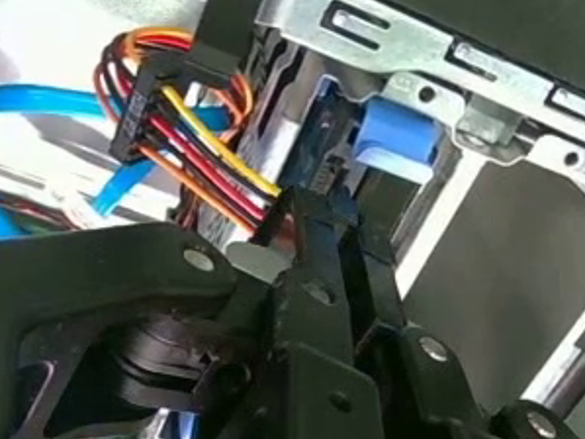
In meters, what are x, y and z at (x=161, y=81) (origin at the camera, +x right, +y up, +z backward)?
(-0.027, 0.028, -0.164)

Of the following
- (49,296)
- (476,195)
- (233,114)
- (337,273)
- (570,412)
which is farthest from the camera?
(476,195)

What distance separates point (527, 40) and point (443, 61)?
1.5 cm

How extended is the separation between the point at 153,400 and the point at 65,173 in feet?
0.778

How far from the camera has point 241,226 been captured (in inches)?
6.82

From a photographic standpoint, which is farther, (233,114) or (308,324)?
(233,114)

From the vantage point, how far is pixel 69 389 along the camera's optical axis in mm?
104

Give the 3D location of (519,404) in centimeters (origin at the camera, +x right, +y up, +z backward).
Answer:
(3.6, -3.0, -12.3)

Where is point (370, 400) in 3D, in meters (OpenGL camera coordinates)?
(0.010, -0.022, -0.094)

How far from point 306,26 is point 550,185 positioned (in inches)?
5.08

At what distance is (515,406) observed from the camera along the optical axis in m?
0.122

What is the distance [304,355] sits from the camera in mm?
96

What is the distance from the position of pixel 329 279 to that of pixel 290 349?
0.105ft

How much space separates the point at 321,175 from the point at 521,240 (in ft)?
0.334

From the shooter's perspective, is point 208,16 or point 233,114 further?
point 233,114

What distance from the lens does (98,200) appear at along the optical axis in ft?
0.857

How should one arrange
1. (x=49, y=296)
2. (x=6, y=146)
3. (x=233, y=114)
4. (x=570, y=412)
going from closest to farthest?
(x=49, y=296) < (x=570, y=412) < (x=233, y=114) < (x=6, y=146)

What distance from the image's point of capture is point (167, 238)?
0.110m

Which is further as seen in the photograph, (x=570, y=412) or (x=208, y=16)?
(x=570, y=412)

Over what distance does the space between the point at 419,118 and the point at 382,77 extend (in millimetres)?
12

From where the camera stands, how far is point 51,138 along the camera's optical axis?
1.060 ft

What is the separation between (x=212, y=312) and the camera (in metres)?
0.109

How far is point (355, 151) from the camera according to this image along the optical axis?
0.166 meters
